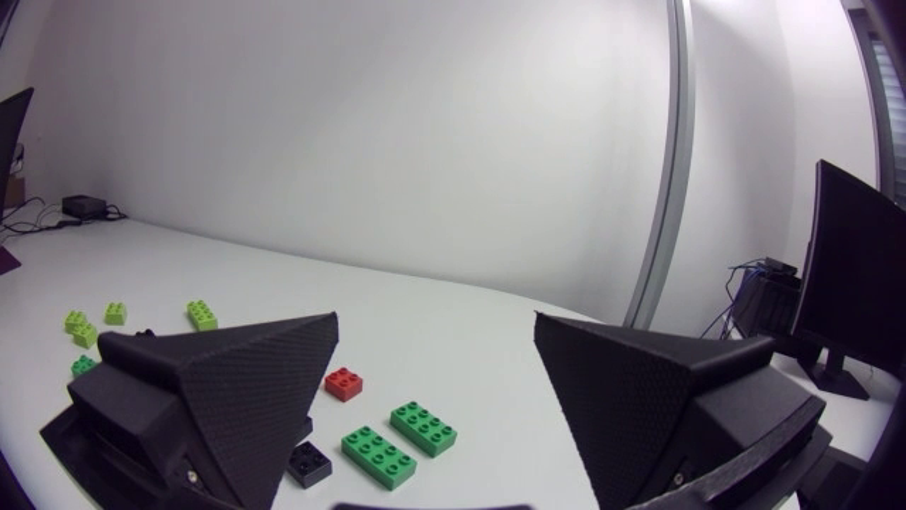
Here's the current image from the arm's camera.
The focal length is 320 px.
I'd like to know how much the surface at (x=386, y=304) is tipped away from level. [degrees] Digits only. 0
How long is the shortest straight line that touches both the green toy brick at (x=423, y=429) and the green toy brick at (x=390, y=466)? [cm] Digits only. 3.1
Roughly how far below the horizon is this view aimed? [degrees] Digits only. 13
